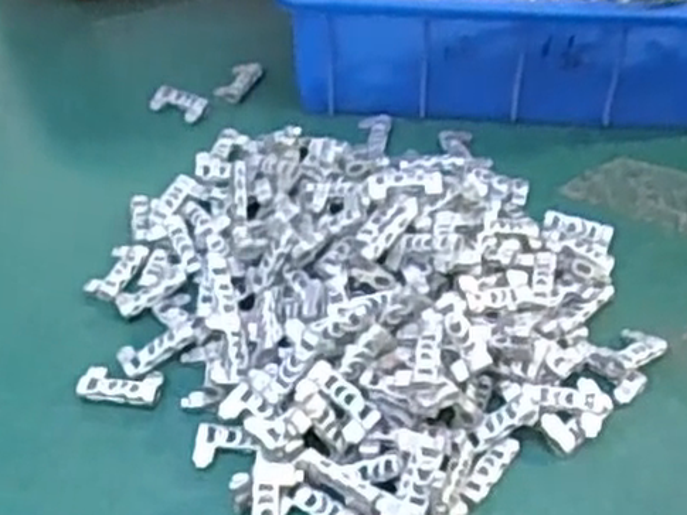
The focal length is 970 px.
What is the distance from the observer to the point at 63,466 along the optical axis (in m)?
0.35

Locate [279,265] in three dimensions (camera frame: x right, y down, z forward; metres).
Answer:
(-0.026, 0.003, 0.390)

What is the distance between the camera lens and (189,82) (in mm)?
523

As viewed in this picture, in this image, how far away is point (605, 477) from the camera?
1.126ft

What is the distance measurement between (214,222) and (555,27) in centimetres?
18.6

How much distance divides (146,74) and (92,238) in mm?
133

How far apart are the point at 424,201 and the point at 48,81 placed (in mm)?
251

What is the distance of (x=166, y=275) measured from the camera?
1.342ft

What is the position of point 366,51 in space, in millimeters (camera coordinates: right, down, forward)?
(11, -101, 473)

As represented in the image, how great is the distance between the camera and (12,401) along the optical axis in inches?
14.63

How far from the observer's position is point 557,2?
454 mm

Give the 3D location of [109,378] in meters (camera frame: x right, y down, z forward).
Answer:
(-0.089, 0.046, 0.371)

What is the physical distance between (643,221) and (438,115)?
0.12 meters

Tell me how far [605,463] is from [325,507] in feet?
0.34

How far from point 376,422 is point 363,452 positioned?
0.037 feet

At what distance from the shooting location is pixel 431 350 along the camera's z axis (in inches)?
13.49

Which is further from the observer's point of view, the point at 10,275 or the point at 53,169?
the point at 53,169

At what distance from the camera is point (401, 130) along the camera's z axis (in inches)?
19.32

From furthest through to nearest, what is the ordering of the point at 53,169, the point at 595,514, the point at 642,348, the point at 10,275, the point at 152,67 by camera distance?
1. the point at 152,67
2. the point at 53,169
3. the point at 10,275
4. the point at 642,348
5. the point at 595,514

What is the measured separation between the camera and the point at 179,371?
37.5 cm

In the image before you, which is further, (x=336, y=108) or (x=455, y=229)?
(x=336, y=108)

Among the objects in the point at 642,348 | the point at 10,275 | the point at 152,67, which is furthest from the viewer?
the point at 152,67

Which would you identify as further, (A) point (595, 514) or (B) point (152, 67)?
(B) point (152, 67)
